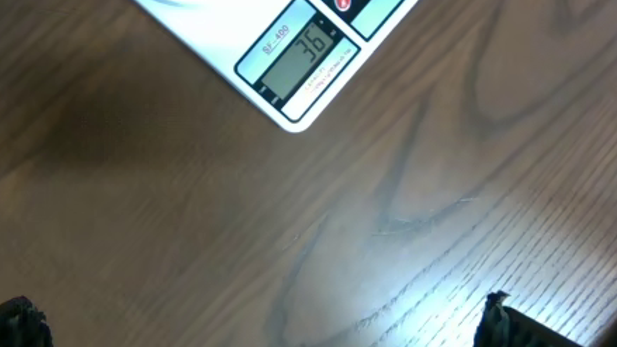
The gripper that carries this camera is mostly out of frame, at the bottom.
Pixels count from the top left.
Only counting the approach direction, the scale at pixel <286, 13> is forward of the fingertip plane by 9in.
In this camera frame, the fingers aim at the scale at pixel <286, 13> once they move up.
